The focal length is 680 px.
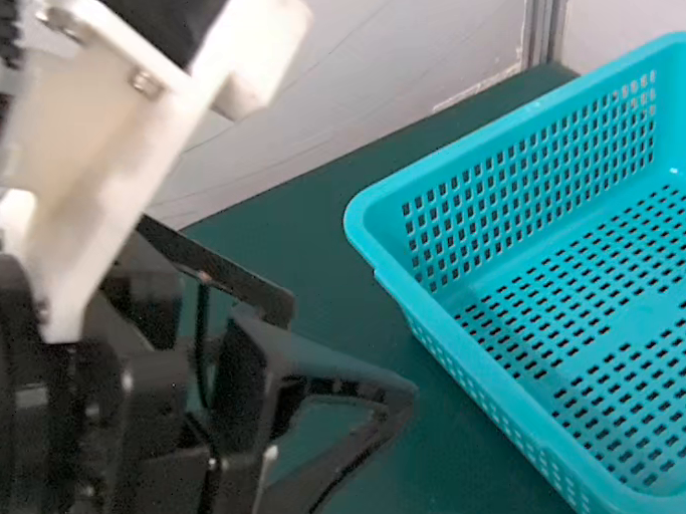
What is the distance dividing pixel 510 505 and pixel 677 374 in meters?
0.146

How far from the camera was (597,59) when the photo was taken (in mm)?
716

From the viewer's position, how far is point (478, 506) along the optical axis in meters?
0.408

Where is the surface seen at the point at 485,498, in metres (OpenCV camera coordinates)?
(0.086, 0.136, 0.411)

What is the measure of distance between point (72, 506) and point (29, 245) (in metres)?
0.055

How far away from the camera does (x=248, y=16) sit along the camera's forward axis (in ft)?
0.486

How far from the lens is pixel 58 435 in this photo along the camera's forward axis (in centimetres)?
14.2

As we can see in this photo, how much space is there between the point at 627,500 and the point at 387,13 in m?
0.484

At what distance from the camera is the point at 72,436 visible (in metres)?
0.143

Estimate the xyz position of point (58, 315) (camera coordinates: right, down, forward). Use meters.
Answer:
(-0.059, 0.011, 0.140)

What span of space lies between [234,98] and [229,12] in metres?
0.018

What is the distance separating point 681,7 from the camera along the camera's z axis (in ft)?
1.983

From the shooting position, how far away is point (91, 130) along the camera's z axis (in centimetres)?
14.4

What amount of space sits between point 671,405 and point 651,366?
1.14 inches

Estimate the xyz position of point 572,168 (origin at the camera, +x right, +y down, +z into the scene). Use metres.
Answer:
(0.181, -0.066, 0.538)

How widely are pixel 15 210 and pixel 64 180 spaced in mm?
21

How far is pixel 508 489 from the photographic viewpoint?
0.413 metres

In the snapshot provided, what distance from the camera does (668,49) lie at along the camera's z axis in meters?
0.541
